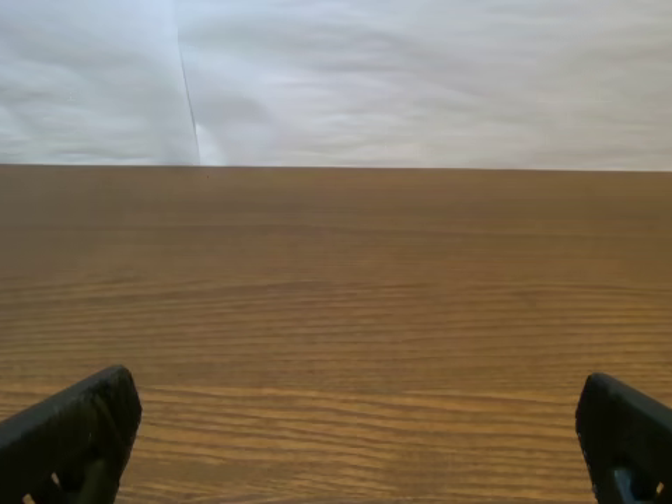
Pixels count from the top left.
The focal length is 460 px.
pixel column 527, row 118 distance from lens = 22.8 in
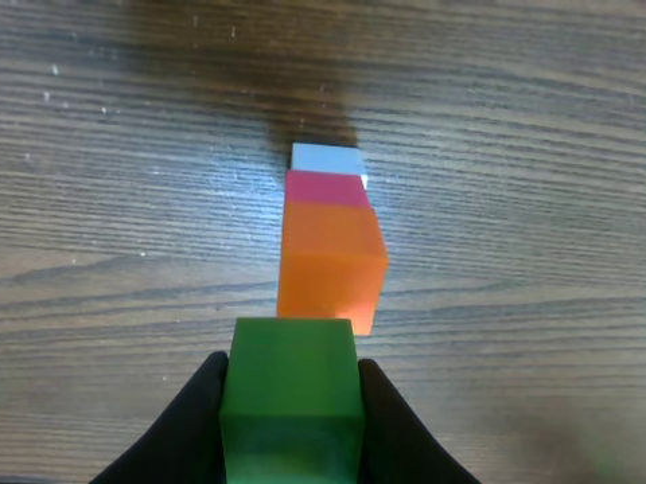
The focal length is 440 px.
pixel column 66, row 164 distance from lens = 6.6 in
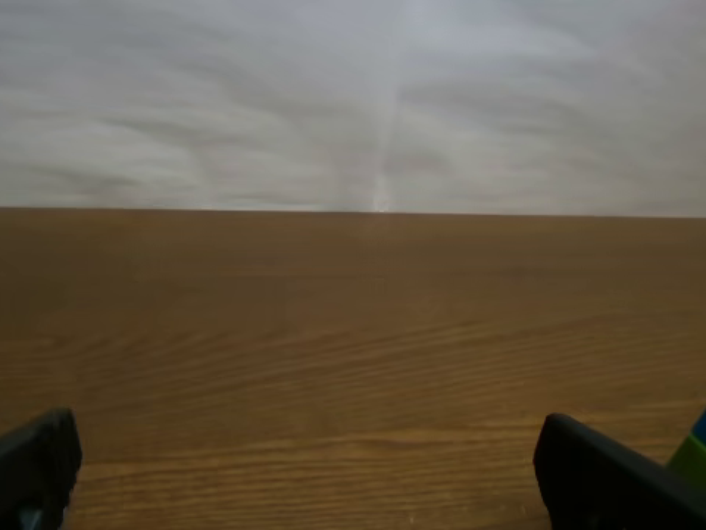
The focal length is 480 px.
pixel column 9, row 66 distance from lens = 18.7 in
